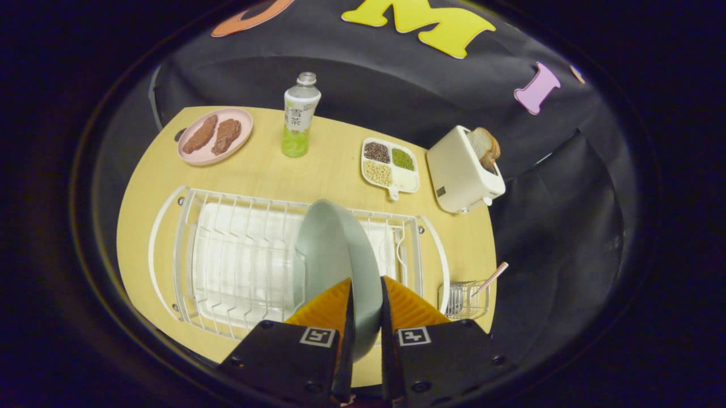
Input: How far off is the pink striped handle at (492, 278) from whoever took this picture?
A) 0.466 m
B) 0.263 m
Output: B
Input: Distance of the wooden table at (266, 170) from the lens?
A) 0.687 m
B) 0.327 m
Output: B
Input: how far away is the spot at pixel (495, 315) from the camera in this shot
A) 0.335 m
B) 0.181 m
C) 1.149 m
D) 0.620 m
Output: D
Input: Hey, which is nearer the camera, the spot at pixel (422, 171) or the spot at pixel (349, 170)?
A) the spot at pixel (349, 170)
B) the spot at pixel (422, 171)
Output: A
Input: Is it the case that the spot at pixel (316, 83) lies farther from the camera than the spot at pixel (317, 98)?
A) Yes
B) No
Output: A
